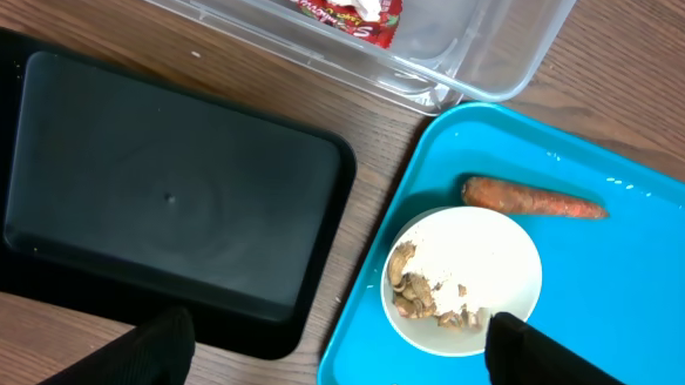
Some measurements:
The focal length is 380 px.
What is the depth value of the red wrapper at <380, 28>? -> approx. 254 mm
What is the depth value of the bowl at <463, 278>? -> approx. 309 mm
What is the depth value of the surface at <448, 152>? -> approx. 306 mm
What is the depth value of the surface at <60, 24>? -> approx. 280 mm
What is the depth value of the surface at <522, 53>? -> approx. 206 mm
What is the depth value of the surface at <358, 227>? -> approx. 322 mm
